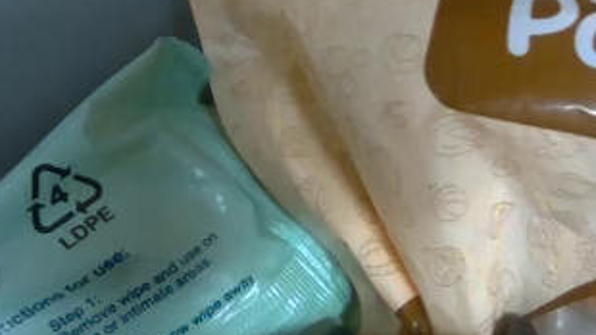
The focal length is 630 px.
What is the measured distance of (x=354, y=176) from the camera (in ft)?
0.31

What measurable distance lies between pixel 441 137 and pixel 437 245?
0.64 inches

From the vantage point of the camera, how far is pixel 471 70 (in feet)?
0.30

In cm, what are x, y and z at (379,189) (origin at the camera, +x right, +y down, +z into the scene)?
(1.2, 0.3, 9.0)

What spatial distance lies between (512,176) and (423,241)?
0.72 inches

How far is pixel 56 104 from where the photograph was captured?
0.11 metres

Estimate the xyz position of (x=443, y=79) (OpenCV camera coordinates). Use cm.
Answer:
(2.2, -1.3, 9.3)

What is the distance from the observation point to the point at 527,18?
0.09m

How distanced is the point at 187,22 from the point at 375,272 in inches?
2.11

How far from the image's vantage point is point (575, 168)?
0.09 m

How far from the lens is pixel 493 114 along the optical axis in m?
0.09

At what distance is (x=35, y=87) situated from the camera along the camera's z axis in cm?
11.3

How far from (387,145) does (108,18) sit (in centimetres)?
5.3

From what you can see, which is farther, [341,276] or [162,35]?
[162,35]

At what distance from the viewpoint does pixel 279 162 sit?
94mm

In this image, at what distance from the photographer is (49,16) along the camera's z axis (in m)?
0.11

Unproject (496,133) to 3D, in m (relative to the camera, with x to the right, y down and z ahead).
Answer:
(0.031, -0.005, 0.093)
